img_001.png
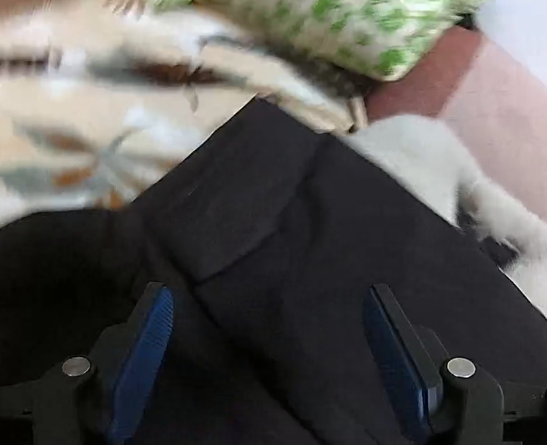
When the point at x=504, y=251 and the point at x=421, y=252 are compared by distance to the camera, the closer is the point at x=421, y=252.
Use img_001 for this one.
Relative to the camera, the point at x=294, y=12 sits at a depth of 42.2 centimetres.
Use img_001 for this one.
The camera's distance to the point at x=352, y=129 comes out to 48.6 centimetres.
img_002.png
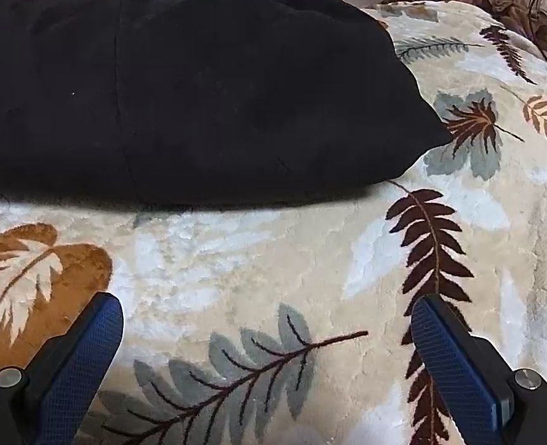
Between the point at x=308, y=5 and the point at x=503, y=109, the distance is 24.9 centimetres.
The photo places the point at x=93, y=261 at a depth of 21.8 centimetres.
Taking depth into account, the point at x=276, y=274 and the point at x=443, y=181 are 16.2 centimetres apart.
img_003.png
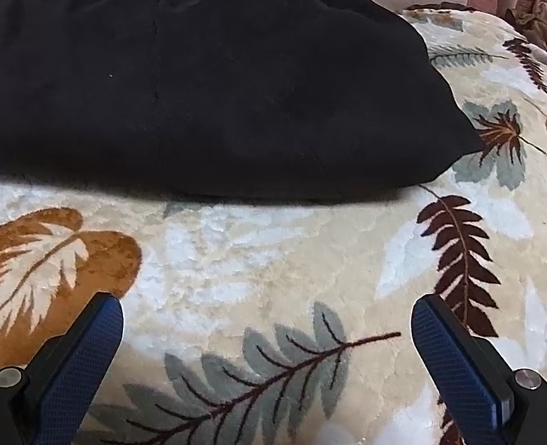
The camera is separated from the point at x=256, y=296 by 20.4 centimetres.
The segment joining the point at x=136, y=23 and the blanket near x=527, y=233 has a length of 31.7 centimetres.
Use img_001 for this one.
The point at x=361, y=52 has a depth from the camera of 40.4 centimetres.
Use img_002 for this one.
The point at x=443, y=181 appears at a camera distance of 28.9 centimetres.
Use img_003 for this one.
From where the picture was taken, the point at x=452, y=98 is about 25.2 centimetres away.
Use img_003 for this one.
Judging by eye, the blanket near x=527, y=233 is 24.9 centimetres from the camera.
